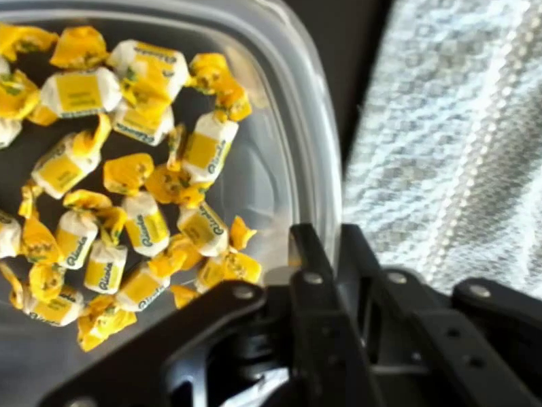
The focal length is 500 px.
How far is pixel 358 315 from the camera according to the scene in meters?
0.143

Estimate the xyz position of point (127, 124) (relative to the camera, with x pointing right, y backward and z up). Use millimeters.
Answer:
(-49, -169, 27)

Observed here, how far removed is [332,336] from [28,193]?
0.133 m

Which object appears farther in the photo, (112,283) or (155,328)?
(112,283)

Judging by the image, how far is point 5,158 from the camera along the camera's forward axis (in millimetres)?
179

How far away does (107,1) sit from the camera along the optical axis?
0.157 metres

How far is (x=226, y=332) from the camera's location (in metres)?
0.110

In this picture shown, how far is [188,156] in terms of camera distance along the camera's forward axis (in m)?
0.182

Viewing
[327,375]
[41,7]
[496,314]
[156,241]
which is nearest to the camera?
[327,375]

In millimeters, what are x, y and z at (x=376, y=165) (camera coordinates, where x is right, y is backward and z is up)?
(46, -223, 17)

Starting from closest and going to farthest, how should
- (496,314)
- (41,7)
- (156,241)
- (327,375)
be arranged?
(327,375)
(496,314)
(41,7)
(156,241)

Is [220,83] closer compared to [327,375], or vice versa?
[327,375]

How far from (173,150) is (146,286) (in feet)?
0.183

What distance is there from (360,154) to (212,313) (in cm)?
12.8

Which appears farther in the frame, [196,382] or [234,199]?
[234,199]

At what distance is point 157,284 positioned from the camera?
19.6cm

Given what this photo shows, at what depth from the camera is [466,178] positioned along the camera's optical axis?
9.35 inches

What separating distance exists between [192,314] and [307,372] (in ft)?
0.109

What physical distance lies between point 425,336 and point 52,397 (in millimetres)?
70

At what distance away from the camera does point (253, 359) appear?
0.399 ft

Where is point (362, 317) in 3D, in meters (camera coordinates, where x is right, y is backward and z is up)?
(0.025, -0.140, -0.032)

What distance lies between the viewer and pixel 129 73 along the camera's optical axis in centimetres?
16.2
